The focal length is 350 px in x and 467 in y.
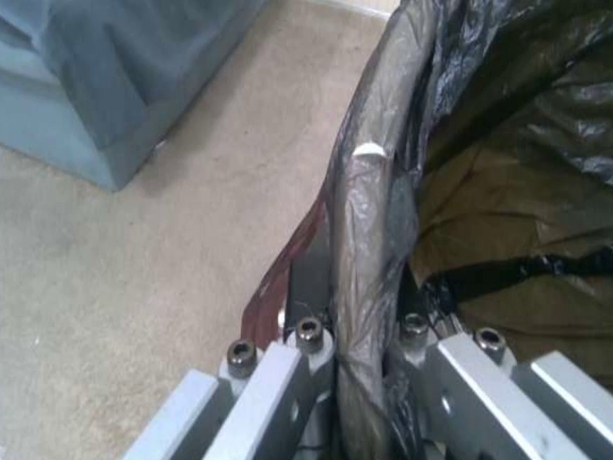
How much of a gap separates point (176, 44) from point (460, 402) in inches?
23.81

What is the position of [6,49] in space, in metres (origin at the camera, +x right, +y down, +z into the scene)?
(-0.350, -0.158, 0.412)

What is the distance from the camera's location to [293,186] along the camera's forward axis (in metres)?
0.661

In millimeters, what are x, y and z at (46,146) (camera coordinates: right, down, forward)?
(-435, -105, 589)

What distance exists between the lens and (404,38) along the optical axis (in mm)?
121

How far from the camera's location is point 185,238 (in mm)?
579

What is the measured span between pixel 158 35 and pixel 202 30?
0.423ft

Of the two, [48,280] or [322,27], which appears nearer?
[48,280]

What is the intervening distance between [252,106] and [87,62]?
38.9 centimetres

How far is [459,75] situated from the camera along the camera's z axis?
5.64 inches

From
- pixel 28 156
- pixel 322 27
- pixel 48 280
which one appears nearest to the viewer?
pixel 48 280

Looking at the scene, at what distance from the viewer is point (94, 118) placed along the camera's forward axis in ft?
1.536

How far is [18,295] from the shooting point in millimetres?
506

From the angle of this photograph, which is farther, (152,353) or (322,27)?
(322,27)

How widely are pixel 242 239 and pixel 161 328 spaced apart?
16.4 cm

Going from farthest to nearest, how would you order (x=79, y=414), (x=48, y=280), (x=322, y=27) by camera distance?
1. (x=322, y=27)
2. (x=48, y=280)
3. (x=79, y=414)

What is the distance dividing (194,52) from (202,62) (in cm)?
13.5

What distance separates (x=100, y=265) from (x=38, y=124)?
192mm

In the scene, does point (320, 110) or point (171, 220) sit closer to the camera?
point (171, 220)

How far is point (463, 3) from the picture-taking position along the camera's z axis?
0.134m

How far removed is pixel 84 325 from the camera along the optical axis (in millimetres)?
487

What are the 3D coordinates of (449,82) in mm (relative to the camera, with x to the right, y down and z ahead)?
(59, -45, 142)

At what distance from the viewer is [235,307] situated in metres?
0.525
